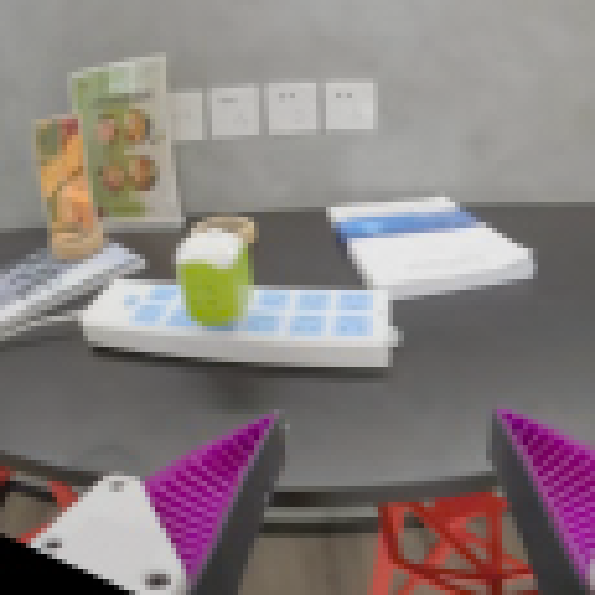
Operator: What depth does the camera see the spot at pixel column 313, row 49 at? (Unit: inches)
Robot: 27.0
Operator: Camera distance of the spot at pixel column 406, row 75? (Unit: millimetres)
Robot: 696
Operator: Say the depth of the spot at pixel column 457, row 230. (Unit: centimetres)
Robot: 64.1
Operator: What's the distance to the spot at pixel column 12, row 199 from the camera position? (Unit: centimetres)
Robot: 85.0
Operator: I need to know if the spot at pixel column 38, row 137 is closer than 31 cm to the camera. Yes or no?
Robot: no
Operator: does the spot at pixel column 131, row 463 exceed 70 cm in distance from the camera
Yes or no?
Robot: no
